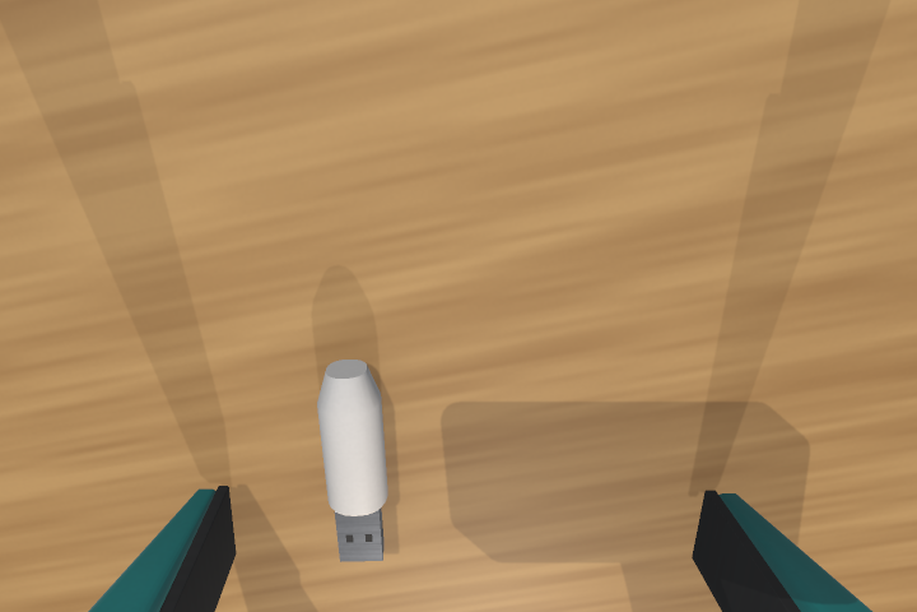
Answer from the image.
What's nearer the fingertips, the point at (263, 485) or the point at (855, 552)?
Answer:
The point at (263, 485).
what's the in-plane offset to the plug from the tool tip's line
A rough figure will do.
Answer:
Left 2 cm / up 2 cm.
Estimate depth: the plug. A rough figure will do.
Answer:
Approximately 11 cm.
